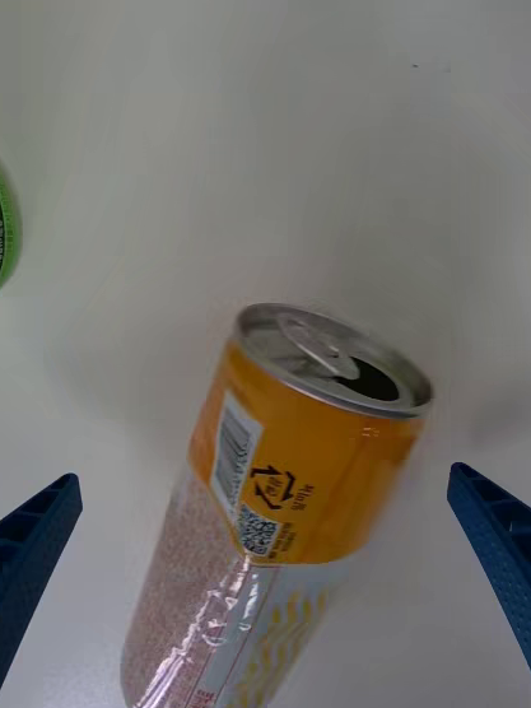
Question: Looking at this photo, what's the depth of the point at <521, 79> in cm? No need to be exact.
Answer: 12

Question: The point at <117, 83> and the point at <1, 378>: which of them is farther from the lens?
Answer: point at <1, 378>

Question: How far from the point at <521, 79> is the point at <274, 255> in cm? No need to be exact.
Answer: 8

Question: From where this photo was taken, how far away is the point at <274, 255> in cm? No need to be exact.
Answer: 15

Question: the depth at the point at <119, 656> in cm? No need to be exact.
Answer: 23

